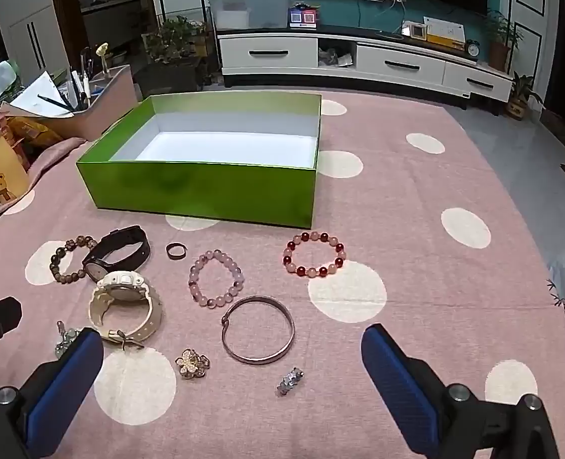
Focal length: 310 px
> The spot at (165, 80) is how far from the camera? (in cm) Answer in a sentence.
The spot at (165, 80) is at a depth of 163.9 cm.
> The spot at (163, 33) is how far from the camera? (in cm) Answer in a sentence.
The spot at (163, 33) is at a depth of 163.5 cm.
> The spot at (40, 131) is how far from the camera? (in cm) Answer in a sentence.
The spot at (40, 131) is at a depth of 42.8 cm.
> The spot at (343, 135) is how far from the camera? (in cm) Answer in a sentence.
The spot at (343, 135) is at a depth of 47.6 cm.
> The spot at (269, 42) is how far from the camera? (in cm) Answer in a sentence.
The spot at (269, 42) is at a depth of 162.5 cm.
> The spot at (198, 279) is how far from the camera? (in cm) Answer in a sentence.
The spot at (198, 279) is at a depth of 27.6 cm.
